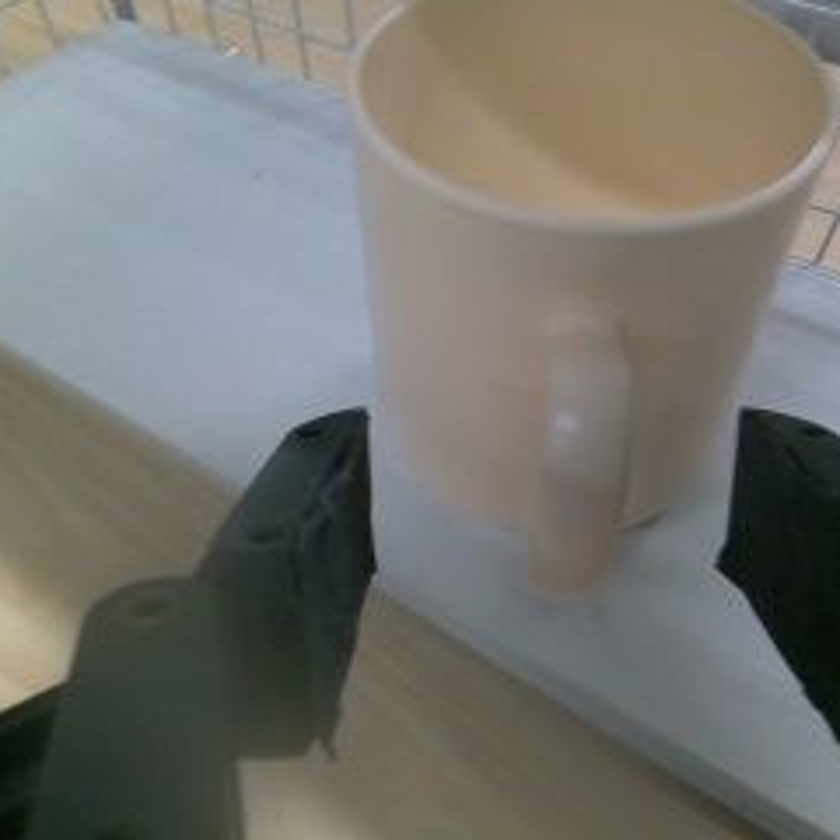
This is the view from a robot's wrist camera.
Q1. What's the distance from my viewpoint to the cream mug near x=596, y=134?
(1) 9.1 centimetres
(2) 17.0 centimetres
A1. (2) 17.0 centimetres

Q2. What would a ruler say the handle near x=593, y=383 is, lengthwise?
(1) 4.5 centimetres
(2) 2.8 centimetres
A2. (1) 4.5 centimetres

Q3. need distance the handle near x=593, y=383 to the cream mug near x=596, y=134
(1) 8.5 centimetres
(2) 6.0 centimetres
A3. (1) 8.5 centimetres

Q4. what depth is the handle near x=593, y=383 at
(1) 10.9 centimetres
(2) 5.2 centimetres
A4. (1) 10.9 centimetres

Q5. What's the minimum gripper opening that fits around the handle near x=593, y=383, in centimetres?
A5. 1.2 centimetres

